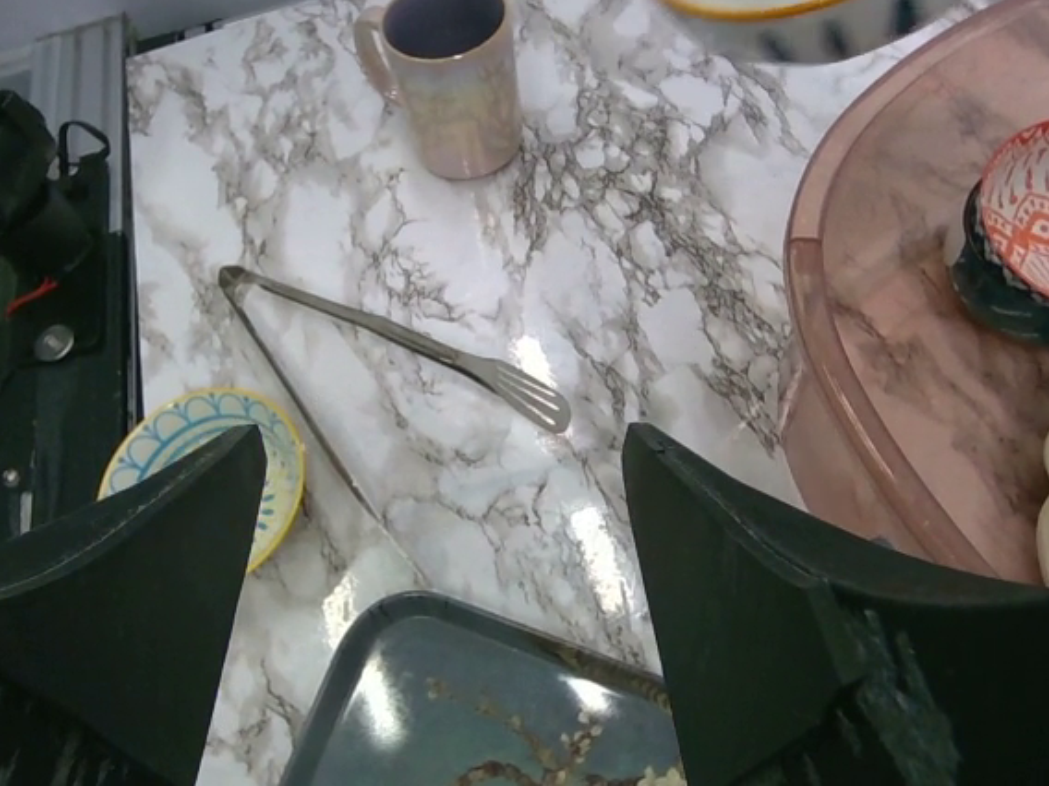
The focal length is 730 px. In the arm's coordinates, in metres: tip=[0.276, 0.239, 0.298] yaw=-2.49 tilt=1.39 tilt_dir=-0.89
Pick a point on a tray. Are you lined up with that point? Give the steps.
Tray: pixel (442, 694)
Going straight down, the gripper lands at: (521, 635)
Offset right in the picture ≈ -0.044 m
Offset up in the picture ≈ -0.027 m
Picture right, in the arm's axes = (cos(yaw), sin(yaw)) = (cos(-2.49), sin(-2.49)) = (-0.795, -0.606)
Picture up, in the arm's axes = (-sin(yaw), cos(yaw)) = (0.606, -0.795)
Move = offset right × picture right + offset up × picture up = -0.044 × (-0.795, -0.606) + (-0.027) × (0.606, -0.795) = (0.019, 0.048) m
Target = tip + move = (0.276, 0.239) + (0.019, 0.048) = (0.295, 0.287) m
Distance to move = √(0.019² + 0.048²) = 0.052 m
Lined up (within 0.02 m)? 0.052 ≥ 0.02, so no
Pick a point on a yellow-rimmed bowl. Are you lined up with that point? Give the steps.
Yellow-rimmed bowl: pixel (189, 421)
Going straight down, the gripper lands at: (521, 635)
Offset right in the picture ≈ -0.196 m
Offset up in the picture ≈ 0.123 m
Picture right, in the arm's axes = (cos(yaw), sin(yaw)) = (cos(-2.49), sin(-2.49)) = (-0.795, -0.606)
Picture up, in the arm's axes = (-sin(yaw), cos(yaw)) = (0.606, -0.795)
Move = offset right × picture right + offset up × picture up = -0.196 × (-0.795, -0.606) + 0.123 × (0.606, -0.795) = (0.230, 0.021) m
Target = tip + move = (0.276, 0.239) + (0.230, 0.021) = (0.506, 0.260) m
Distance to move = √(0.230² + 0.021²) = 0.231 m
Lined up (within 0.02 m)? 0.231 ≥ 0.02, so no
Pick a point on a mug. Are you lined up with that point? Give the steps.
Mug: pixel (442, 28)
Going straight down, the gripper lands at: (521, 635)
Offset right in the picture ≈ -0.035 m
Offset up in the picture ≈ 0.388 m
Picture right, in the arm's axes = (cos(yaw), sin(yaw)) = (cos(-2.49), sin(-2.49)) = (-0.795, -0.606)
Picture up, in the arm's axes = (-sin(yaw), cos(yaw)) = (0.606, -0.795)
Move = offset right × picture right + offset up × picture up = -0.035 × (-0.795, -0.606) + 0.388 × (0.606, -0.795) = (0.263, -0.287) m
Target = tip + move = (0.276, 0.239) + (0.263, -0.287) = (0.539, -0.048) m
Distance to move = √(0.263² + (-0.287)²) = 0.389 m
Lined up (within 0.02 m)? 0.389 ≥ 0.02, so no
